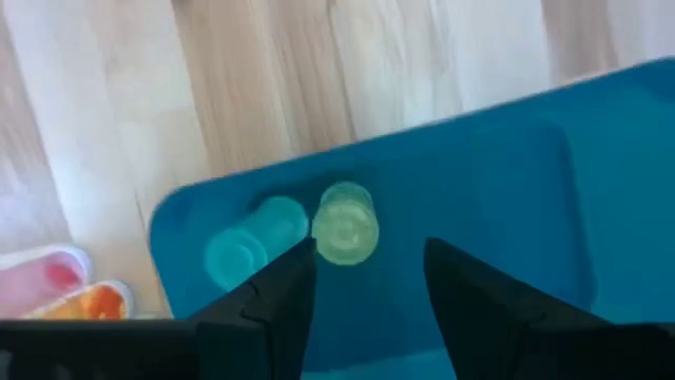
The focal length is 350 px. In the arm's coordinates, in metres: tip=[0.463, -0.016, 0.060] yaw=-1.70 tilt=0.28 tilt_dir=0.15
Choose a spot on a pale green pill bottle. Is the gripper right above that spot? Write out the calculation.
Pale green pill bottle: at (345, 228)
Going straight down, the gripper lands at: (373, 247)
Gap right in the image ≈ -0.009 m
Gap up in the image ≈ 0.007 m
Image right, in the arm's axes = (cos(yaw), sin(yaw)) = (cos(-1.70), sin(-1.70)) = (-0.129, -0.992)
Image up, in the arm's axes = (-sin(yaw), cos(yaw)) = (0.992, -0.129)
Move = gap right · image right + gap up · image up = -0.009 · (-0.129, -0.992) + 0.007 · (0.992, -0.129) = (0.008, 0.008) m
Target = tip + move = (0.463, -0.016) + (0.008, 0.008) = (0.471, -0.008) m
Distance to move = √(0.008² + 0.008²) = 0.011 m
Lined up (within 0.02 m)? 0.011 < 0.02, so yes
